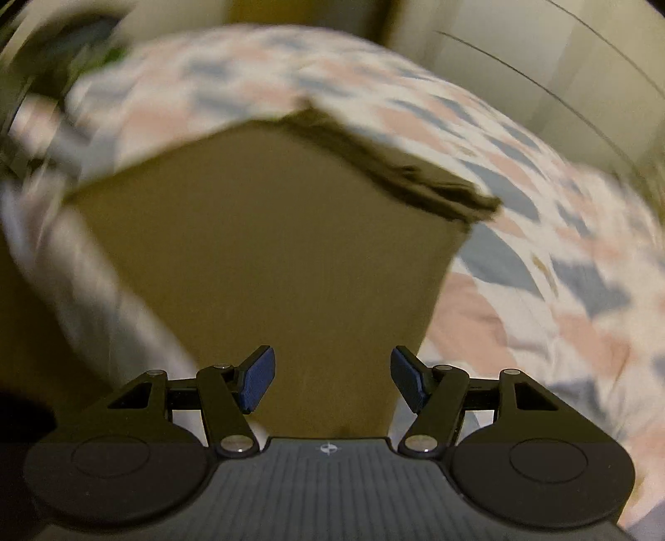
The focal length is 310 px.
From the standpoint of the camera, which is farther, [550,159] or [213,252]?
[550,159]

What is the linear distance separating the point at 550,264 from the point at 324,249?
40.1 cm

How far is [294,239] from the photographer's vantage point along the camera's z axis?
0.301 m

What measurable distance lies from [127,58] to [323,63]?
0.593 metres

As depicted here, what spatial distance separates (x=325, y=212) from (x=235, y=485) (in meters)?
0.314

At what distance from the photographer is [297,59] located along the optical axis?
2.303 ft

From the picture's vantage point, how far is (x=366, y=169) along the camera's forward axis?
0.408 m

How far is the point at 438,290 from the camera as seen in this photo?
0.298m

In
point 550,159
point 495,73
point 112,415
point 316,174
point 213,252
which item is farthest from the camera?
point 495,73

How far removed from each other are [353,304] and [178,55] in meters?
0.884

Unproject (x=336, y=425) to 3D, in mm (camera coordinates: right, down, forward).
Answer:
(5, 98, 198)

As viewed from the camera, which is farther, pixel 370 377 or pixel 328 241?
pixel 328 241

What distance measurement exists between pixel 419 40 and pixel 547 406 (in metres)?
2.409

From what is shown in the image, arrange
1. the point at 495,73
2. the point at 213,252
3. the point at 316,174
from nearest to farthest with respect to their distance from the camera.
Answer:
1. the point at 213,252
2. the point at 316,174
3. the point at 495,73

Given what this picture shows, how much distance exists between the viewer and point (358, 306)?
0.873 ft

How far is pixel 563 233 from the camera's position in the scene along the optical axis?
1.693 ft

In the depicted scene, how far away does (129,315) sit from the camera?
8.22 inches

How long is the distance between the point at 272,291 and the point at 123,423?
203mm

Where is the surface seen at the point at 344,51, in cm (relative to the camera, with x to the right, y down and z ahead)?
(5.9, -87.8, 94.6)

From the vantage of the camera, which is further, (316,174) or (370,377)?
(316,174)

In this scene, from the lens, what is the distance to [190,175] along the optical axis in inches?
12.75

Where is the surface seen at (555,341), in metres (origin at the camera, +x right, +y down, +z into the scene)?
(0.297, 0.078, 0.322)

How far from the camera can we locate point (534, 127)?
156.3 centimetres
